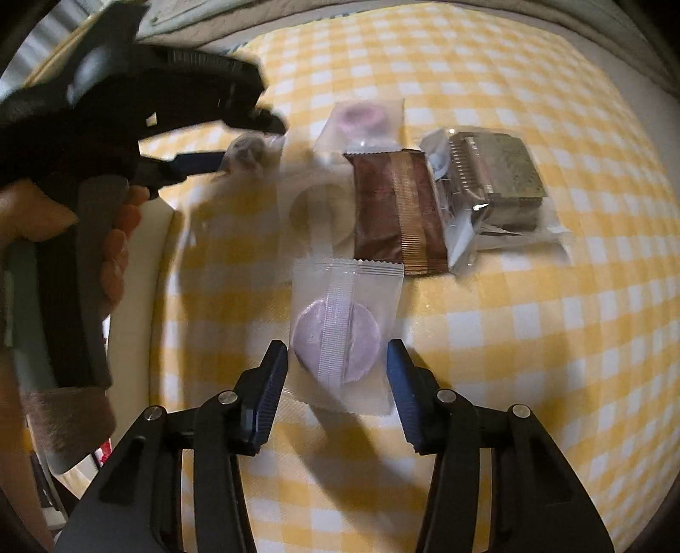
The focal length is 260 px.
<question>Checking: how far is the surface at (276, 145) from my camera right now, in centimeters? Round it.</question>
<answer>19 centimeters.</answer>
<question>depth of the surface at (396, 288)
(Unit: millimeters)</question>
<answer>119 millimeters.</answer>
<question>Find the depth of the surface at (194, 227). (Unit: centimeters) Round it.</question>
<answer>18 centimeters.</answer>
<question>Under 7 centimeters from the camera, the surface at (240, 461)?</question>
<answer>No.</answer>
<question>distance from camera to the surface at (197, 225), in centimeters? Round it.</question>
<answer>18 centimeters.</answer>
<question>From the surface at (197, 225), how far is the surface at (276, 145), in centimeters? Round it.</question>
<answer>9 centimeters.</answer>
